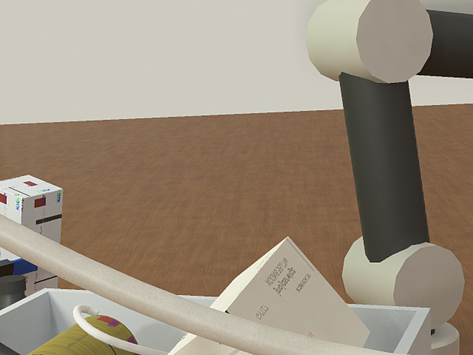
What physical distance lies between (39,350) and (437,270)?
56.8 cm

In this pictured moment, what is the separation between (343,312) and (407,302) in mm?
391

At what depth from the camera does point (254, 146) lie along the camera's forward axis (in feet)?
11.94

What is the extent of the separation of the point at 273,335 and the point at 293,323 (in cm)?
38.7

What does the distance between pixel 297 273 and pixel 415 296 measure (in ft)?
1.41

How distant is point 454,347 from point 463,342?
92 millimetres

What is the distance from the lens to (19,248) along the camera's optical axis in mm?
334

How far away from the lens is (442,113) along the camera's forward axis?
15.330ft

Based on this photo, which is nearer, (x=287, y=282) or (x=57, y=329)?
(x=287, y=282)

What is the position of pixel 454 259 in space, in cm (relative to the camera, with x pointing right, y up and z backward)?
(27.0, -10.1, -115.4)

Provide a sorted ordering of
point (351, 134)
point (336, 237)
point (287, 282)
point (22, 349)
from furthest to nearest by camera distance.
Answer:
1. point (336, 237)
2. point (351, 134)
3. point (22, 349)
4. point (287, 282)

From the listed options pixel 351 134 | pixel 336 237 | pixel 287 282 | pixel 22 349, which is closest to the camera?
pixel 287 282

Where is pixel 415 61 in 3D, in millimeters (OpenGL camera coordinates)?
(211, 137, -1096)

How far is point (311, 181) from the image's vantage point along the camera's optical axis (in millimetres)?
2699

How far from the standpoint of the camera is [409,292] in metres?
1.13

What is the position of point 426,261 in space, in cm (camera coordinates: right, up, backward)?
(23.3, -10.3, -113.6)

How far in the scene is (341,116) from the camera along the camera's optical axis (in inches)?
188.71

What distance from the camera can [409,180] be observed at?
3.717 ft

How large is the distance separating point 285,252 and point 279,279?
0.04 m

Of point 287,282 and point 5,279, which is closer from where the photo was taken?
point 287,282

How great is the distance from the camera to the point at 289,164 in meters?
3.08

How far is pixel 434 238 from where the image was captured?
188.2 centimetres

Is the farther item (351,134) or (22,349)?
(351,134)
